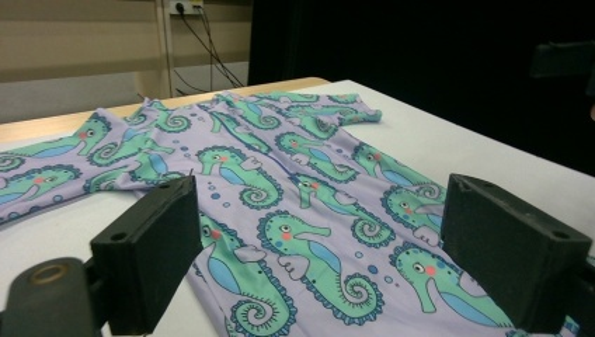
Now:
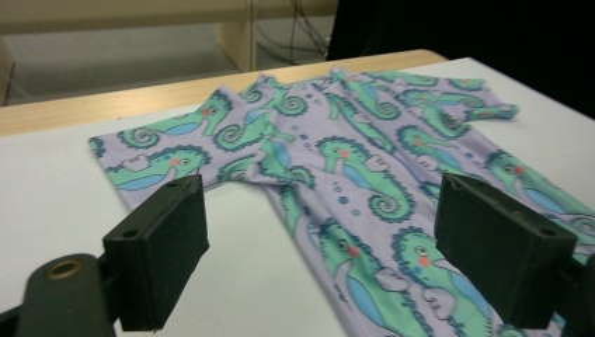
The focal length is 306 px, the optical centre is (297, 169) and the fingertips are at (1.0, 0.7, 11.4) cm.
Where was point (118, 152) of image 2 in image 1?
out of view
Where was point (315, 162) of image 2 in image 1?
[192, 167]
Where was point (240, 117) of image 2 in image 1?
[118, 135]
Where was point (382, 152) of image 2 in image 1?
[258, 154]
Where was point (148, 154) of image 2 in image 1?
[7, 176]
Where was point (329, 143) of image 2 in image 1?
[209, 152]
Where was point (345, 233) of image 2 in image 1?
[211, 221]
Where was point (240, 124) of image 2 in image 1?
[118, 141]
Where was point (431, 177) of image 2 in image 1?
[301, 170]
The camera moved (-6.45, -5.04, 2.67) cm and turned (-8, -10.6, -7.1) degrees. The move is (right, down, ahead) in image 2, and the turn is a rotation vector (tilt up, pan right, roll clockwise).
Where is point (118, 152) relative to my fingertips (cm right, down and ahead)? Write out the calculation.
Same point in image 1: out of view, so can't triangulate
Estimated depth ≈ 28.9 cm
Right of the camera = (x − centre x) × depth / focal length = (118 − 297) × 28.9 / 306 = -16.9 cm
Down from the camera = (y − centre y) × depth / focal length = (152 − 169) × 28.9 / 306 = -1.6 cm
From the fingertips = (right, down, depth) − fingertips = (-16.9, -1.6, 28.9) − (1.0, 0.7, 11.4) = (-17.9, -2.3, 17.5) cm
Between the fingers? no
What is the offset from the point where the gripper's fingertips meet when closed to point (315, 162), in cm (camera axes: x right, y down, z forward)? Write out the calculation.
Same point in image 1: (192, 167)
Lens distortion: small
With the camera's turn undone = (192, 167) rotated by (8, 10.6, 7.1) degrees = (255, 116)
Disparity in x = 255 − 315 = -60 px
Pixels from centre = 255 − 297 = -42 px
Depth = (focal length × move right − pixels from centre × move ahead) / disparity = (306 × (-6.45) − (-42) × 2.67) / (-60) = (-1973.7 − (-112.14)) / (-60) = -1861.56 / (-60) = 31.0 cm
Right of the camera = (x − centre x) × depth / focal length = (315 − 297) × 31.0 / 306 = 1.8 cm
Down from the camera = (y − centre y) × depth / focal length = (162 − 169) × 31.0 / 306 = -0.7 cm
From the fingertips = (right, down, depth) − fingertips = (1.8, -0.7, 31.0) − (1.0, 0.7, 11.4) = (0.8, -1.4, 19.6) cm
Between the fingers? no
